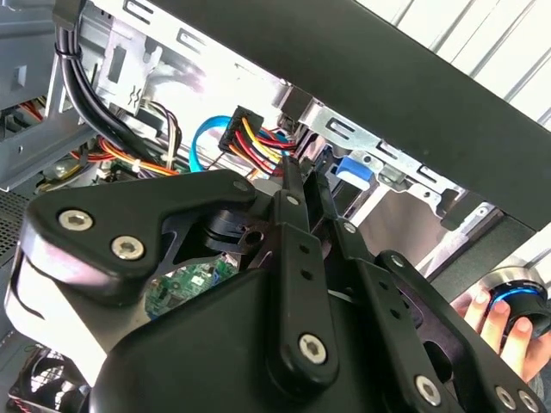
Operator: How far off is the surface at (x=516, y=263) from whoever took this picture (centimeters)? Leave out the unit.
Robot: 37.3
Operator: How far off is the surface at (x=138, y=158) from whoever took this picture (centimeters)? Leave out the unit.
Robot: 23.8
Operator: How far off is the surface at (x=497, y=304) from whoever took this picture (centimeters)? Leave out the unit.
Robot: 36.0
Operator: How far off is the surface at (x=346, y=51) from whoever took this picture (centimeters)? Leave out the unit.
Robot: 12.4
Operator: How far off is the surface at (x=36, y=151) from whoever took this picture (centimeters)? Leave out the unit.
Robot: 22.1
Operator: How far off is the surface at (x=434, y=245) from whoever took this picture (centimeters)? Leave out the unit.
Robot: 17.6
